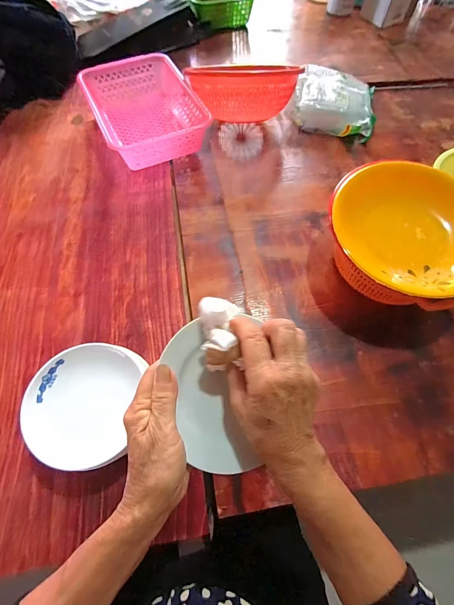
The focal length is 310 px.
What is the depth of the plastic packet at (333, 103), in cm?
76.3
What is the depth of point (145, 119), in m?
0.658
